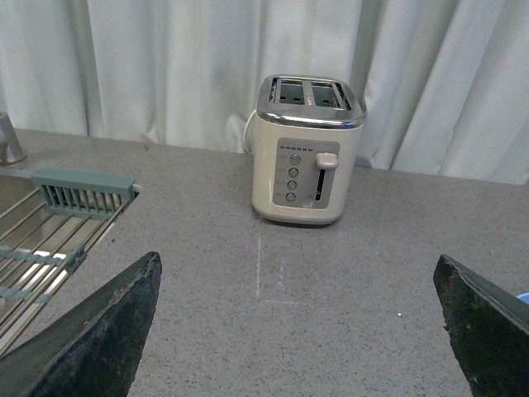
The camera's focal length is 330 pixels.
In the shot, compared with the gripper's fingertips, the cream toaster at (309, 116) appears higher.
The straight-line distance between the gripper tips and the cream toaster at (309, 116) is 36.2 cm.
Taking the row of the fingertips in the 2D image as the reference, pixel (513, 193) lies above it.
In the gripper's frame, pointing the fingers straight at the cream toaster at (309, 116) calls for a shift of 5.1 cm to the right and 4.8 cm down.
